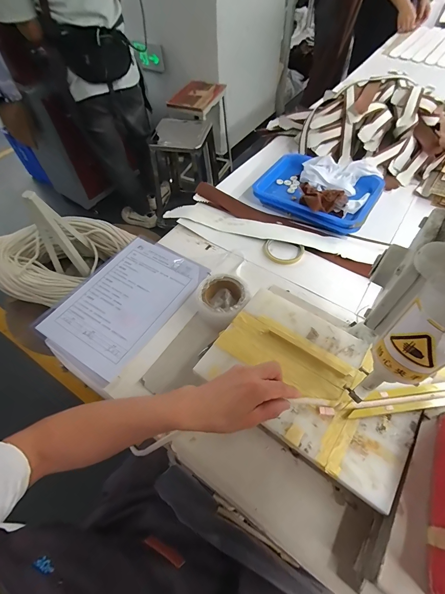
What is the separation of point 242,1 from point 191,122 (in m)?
0.72

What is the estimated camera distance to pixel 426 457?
355 mm

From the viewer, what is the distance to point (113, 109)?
47.11 inches

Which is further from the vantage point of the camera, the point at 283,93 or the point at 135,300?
the point at 283,93

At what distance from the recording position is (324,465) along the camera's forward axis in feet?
1.19

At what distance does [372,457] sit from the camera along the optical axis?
1.193ft

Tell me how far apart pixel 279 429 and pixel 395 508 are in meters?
0.15

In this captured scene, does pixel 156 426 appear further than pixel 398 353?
Yes

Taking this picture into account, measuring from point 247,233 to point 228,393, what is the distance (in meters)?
0.44

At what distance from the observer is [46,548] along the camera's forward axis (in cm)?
28.8

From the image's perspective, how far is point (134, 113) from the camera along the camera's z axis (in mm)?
1315

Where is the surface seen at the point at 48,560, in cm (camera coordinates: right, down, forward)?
(-16.9, 25.6, 27.6)

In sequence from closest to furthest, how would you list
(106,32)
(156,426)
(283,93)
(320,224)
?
1. (156,426)
2. (320,224)
3. (106,32)
4. (283,93)

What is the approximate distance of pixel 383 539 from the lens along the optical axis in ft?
1.07

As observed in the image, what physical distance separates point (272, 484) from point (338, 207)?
1.868ft

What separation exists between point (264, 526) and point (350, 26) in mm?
2626

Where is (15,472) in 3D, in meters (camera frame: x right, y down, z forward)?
(-0.228, 0.193, 0.313)

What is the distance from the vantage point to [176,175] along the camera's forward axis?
5.674 feet

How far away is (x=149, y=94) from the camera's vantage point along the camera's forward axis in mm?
1732

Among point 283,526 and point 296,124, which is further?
point 296,124

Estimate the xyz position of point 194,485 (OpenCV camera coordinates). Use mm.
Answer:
(-42, 281, 425)

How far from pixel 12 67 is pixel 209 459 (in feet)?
5.36

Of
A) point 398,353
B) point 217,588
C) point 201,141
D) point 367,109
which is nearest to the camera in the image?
point 398,353
